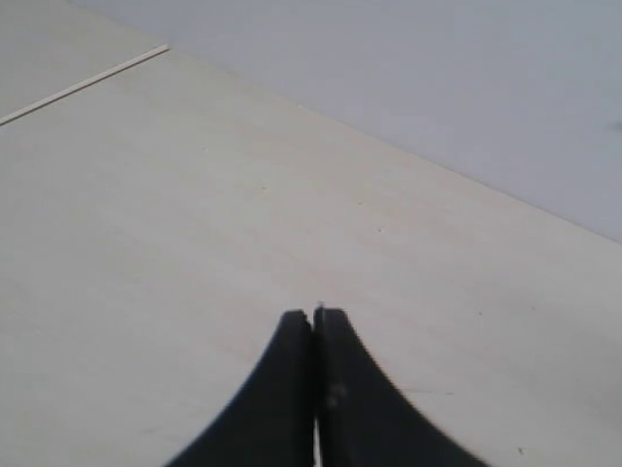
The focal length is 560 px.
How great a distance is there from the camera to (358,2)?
0.56 m

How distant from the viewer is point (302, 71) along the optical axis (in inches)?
24.89

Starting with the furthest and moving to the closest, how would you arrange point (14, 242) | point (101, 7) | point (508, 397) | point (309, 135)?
1. point (101, 7)
2. point (309, 135)
3. point (508, 397)
4. point (14, 242)

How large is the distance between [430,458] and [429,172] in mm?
587

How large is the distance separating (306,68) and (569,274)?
347 millimetres

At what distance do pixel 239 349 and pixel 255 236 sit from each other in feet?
0.37

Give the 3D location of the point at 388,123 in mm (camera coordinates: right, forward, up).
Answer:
(88, 637, 125)

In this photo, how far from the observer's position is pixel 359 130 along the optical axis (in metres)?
0.65

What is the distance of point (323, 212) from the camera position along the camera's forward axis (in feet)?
1.65

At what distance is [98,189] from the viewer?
43.1 centimetres

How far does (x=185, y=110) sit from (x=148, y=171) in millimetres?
123

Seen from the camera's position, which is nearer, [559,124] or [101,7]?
[559,124]

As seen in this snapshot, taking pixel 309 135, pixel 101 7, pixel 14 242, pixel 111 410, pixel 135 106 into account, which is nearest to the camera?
pixel 111 410

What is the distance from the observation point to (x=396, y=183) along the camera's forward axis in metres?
0.59

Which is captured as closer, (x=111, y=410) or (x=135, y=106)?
(x=111, y=410)

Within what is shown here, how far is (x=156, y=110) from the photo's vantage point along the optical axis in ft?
1.80

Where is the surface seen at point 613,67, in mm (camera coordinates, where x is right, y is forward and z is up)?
(284, 530, 156)

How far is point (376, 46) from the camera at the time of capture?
23.06 inches

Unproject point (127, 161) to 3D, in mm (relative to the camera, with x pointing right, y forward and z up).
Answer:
(-154, 471, 61)

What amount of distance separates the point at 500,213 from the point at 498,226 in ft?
0.09

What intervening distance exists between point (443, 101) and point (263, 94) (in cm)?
20.7

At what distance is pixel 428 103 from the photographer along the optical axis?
0.61 metres

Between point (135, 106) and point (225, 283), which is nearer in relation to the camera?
point (225, 283)
